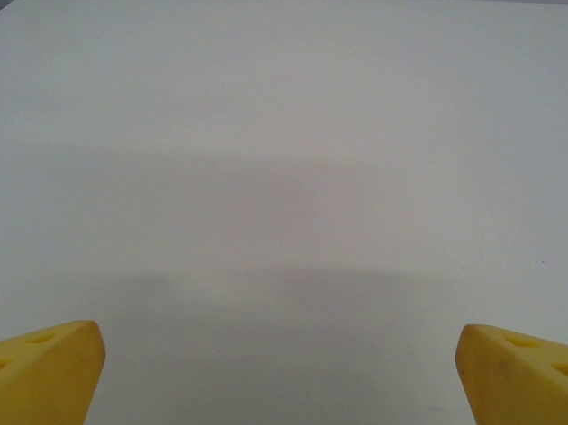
1. Please tell me whether point (25, 317) or point (281, 154) is farther from the camera.
Point (281, 154)
2. Tell me how far into the scene point (419, 45) sits, measured from the camera.
Roughly 31.5 cm
3. How far away from the viewer does point (218, 149) sit?
Roughly 22.3 cm
4. How far is point (220, 115) from where the picture was taken?
Roughly 24.4 cm
5. Need depth of point (215, 411) from the camera.
Roughly 13.5 cm
